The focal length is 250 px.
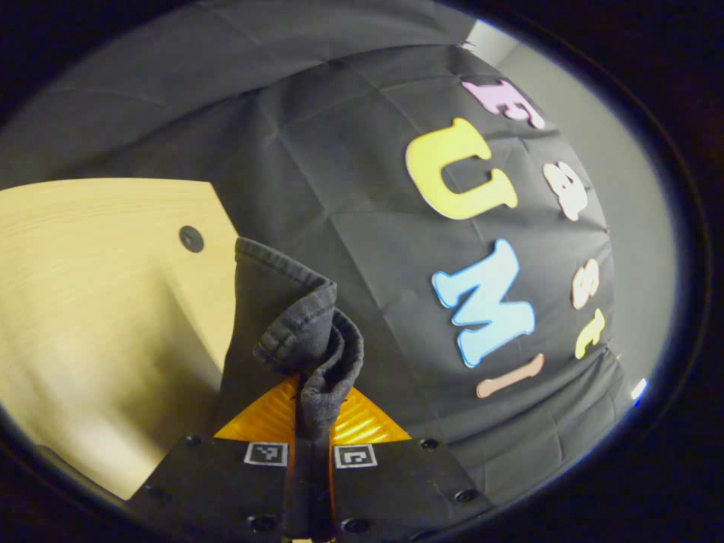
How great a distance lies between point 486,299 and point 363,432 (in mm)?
739

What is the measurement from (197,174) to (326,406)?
1.02 m

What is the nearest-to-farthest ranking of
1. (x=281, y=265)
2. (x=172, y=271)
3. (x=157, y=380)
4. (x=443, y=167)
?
1. (x=281, y=265)
2. (x=157, y=380)
3. (x=172, y=271)
4. (x=443, y=167)

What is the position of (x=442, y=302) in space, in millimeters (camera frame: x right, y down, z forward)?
(248, 105, 697)

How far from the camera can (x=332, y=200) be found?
0.67m

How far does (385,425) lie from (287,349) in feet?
0.21

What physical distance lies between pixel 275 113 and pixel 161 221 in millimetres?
663

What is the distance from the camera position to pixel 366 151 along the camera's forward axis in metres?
0.64

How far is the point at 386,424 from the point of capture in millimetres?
81

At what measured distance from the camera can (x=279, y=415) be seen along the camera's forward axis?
80 millimetres

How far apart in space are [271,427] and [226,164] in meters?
0.92

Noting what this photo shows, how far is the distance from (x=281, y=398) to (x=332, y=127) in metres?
0.81

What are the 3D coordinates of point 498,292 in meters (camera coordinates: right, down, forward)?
(0.450, 0.076, 0.691)

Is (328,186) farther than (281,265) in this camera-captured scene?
Yes

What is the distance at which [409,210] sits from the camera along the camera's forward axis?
0.66 meters

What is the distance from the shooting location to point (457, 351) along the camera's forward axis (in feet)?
2.37

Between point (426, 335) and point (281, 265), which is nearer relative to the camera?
point (281, 265)

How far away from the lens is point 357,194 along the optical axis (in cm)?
66.4

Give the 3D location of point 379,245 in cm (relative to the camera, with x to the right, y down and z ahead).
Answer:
(5.2, -8.4, 67.9)

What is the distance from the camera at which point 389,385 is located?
2.447ft

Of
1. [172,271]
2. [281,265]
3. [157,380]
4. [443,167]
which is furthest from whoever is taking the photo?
[443,167]

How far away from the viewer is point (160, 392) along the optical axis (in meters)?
0.17

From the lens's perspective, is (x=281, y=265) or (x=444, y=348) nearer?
(x=281, y=265)
